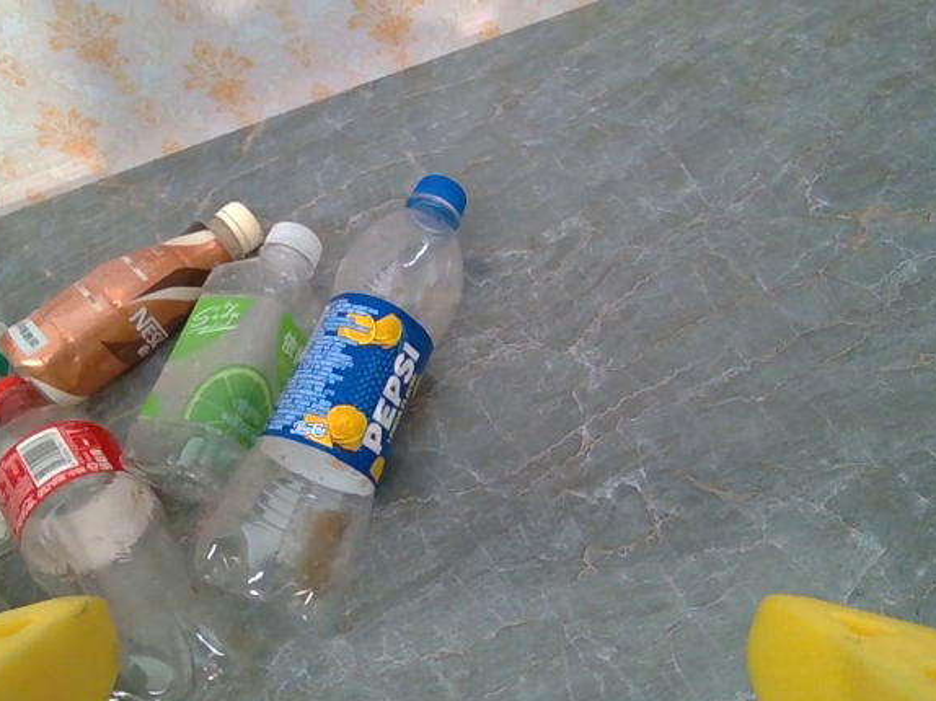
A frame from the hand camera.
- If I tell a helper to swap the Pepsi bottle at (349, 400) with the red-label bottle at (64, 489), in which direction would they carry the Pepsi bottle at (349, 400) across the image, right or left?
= left
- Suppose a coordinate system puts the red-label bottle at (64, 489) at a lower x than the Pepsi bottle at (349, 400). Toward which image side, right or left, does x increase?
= right
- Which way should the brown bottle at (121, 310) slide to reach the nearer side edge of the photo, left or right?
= left
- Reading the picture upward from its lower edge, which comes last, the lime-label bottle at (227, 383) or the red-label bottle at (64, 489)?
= the lime-label bottle
